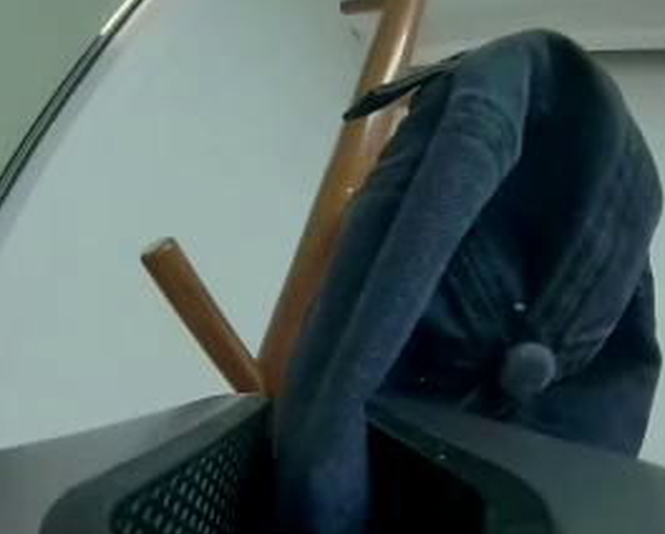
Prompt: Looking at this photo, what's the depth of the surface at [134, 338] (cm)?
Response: Around 91.2 centimeters.

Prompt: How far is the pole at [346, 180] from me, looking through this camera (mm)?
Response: Around 219 millimeters.

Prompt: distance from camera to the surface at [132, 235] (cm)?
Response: Around 86.1 centimeters.

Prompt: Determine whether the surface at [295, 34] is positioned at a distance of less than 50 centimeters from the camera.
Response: Nope.

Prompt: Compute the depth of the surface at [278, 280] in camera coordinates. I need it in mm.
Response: Around 1321 millimeters.

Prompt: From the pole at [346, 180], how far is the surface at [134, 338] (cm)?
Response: Around 89.4 centimeters.

